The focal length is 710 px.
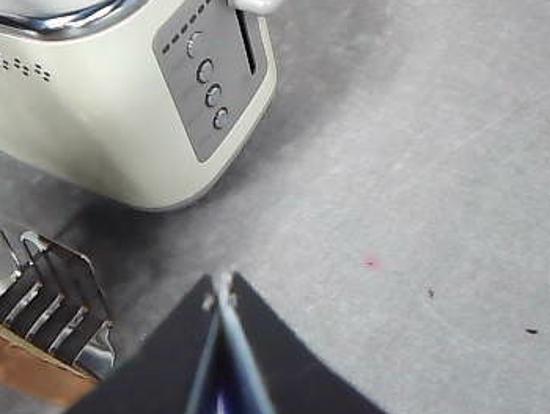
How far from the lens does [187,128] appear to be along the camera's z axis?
1.270 feet

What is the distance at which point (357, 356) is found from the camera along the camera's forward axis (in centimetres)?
39.2

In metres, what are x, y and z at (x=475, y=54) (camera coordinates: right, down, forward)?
(0.135, -0.103, 0.484)

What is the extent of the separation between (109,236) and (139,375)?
1.216 ft

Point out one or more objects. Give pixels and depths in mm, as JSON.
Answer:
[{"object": "rack", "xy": [44, 290], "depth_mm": 430}]

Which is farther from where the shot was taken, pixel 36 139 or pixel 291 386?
pixel 36 139

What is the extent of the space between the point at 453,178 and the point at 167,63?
0.634ft

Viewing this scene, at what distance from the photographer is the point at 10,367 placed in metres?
0.298

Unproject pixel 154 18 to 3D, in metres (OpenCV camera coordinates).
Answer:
(-0.056, -0.088, 0.322)

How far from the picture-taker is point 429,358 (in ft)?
1.267

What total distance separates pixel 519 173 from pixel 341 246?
0.374 feet

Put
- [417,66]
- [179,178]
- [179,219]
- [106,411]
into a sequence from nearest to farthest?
[106,411]
[179,178]
[179,219]
[417,66]

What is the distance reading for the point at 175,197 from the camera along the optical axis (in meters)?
0.426

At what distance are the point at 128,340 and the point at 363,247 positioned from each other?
0.485 ft

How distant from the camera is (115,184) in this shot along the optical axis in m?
0.420

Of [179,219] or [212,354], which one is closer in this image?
[212,354]

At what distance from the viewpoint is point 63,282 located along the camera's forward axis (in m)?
0.424

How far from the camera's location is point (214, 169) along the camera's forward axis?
430 millimetres
